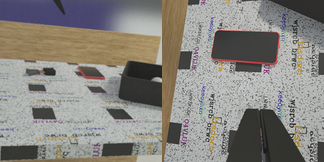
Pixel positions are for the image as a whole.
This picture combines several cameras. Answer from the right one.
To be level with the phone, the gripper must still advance 0.230 m.
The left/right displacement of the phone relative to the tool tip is 0.013 m left.
